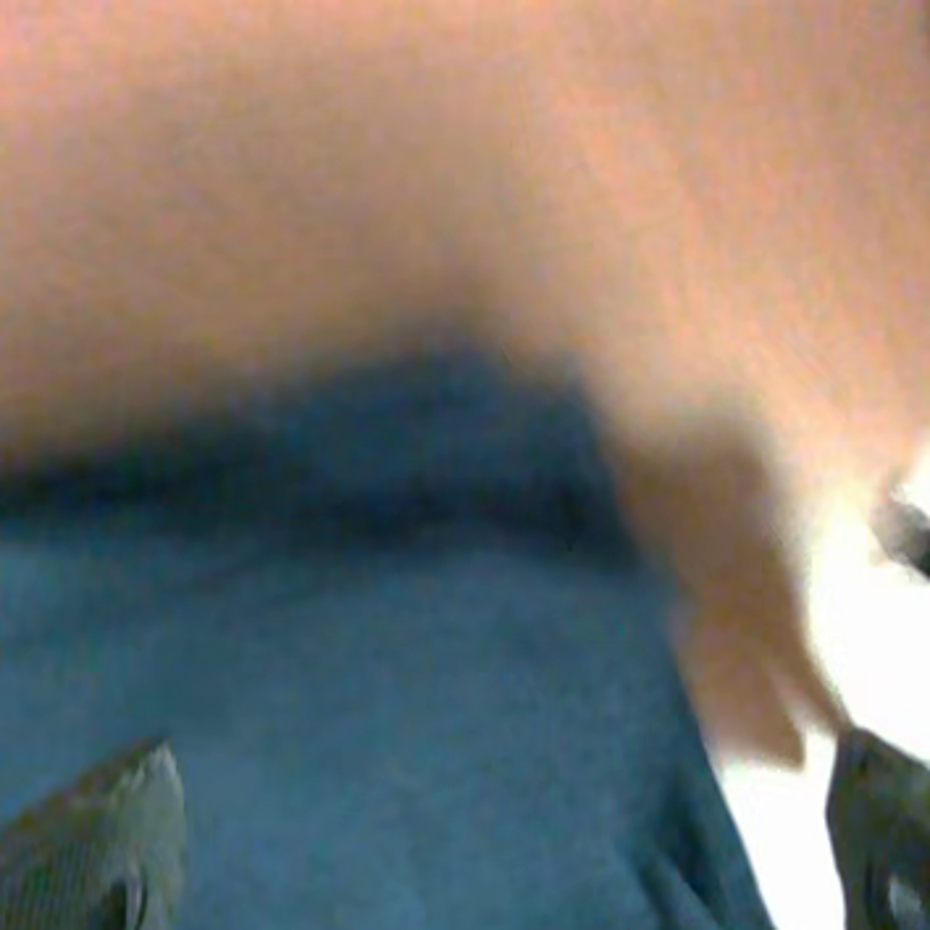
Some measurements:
how much to nudge the hand left or right for the blue garment seen at (332, 589)
Use cm. Leave out the unit. Count left as positive.
+6.0

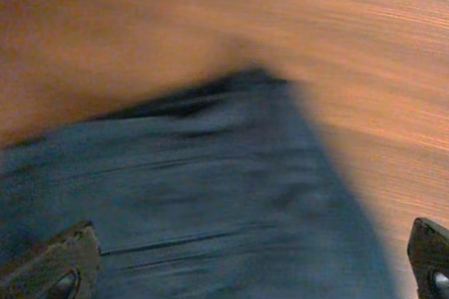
how much to nudge the hand left or right for the blue garment seen at (197, 175)
Use cm. Leave out the unit. Positive means left.
+5.0

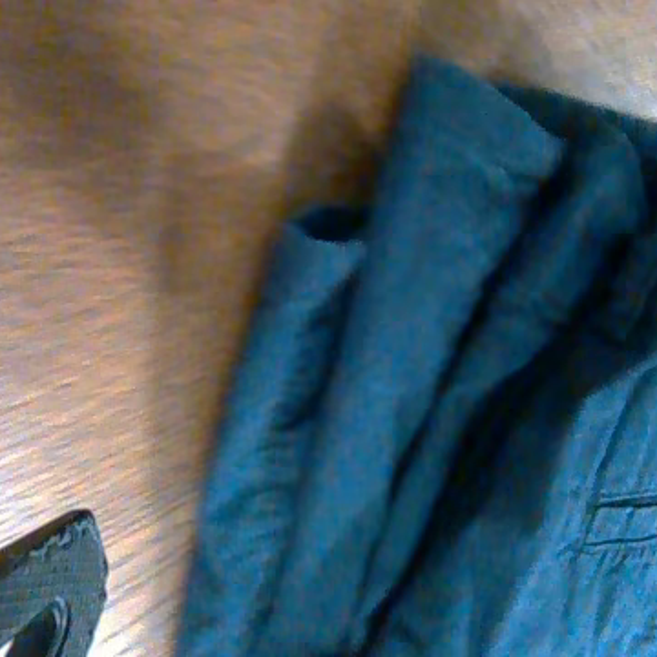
how much to nudge the hand left or right for the blue garment seen at (617, 327)
Use cm. Leave out the unit. Use signs: + is left.
-5.9

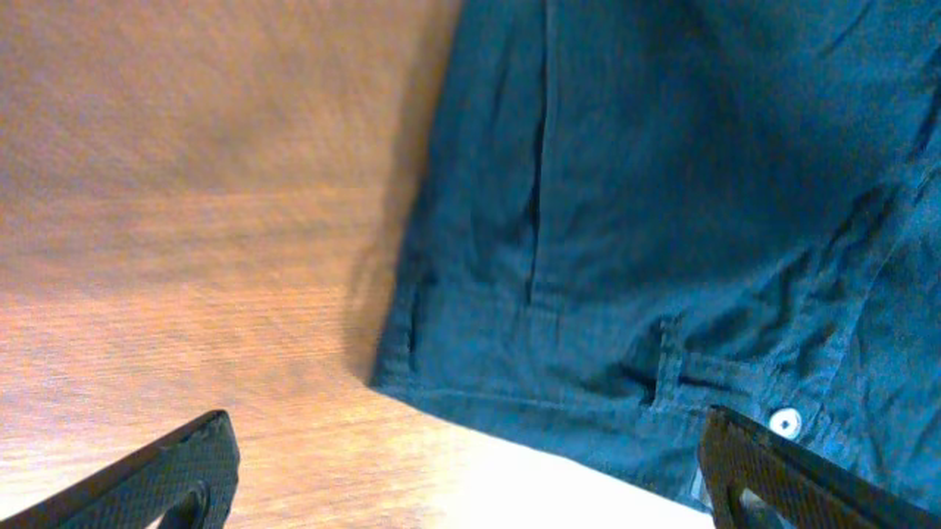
how much to nudge the hand left or right for the blue garment seen at (671, 257)
Use cm. Leave out the unit. Use signs: + is left.
-10.0

